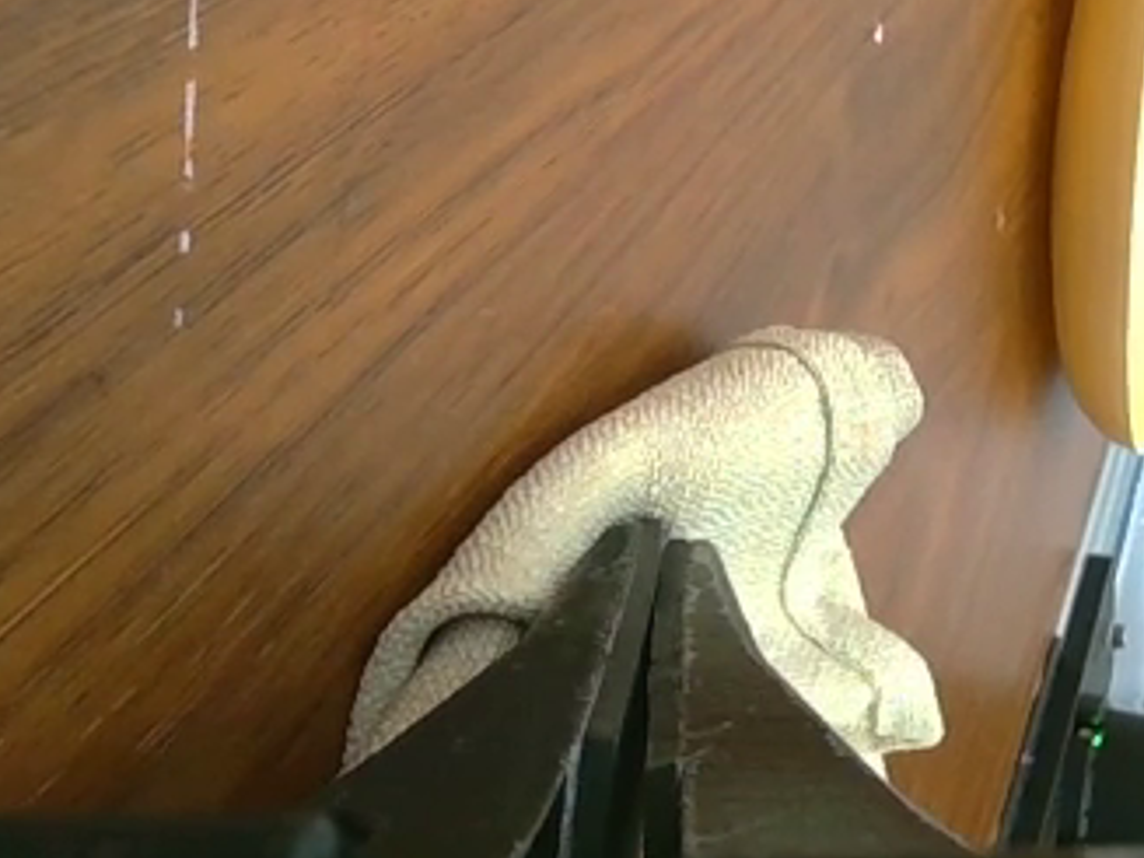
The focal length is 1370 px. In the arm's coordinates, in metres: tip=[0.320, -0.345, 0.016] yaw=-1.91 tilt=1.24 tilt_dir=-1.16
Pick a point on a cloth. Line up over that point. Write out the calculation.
Cloth: at (753, 453)
Spot straight below the gripper: (575, 553)
Error right in the picture ≈ 0.020 m
Error up in the picture ≈ 0.008 m
Picture right, in the arm's axes = (cos(yaw), sin(yaw)) = (cos(-1.91), sin(-1.91)) = (-0.333, -0.943)
Picture up, in the arm's axes = (-sin(yaw), cos(yaw)) = (0.943, -0.333)
Move = error right × picture right + error up × picture up = 0.020 × (-0.333, -0.943) + 0.008 × (0.943, -0.333) = (0.001, -0.022) m
Target = tip + move = (0.320, -0.345) + (0.001, -0.022) = (0.321, -0.367) m
Length of the move = √(0.001² + (-0.022)²) = 0.022 m
Lined up to begin with (within 0.02 m)? 0.022 ≥ 0.02, so no
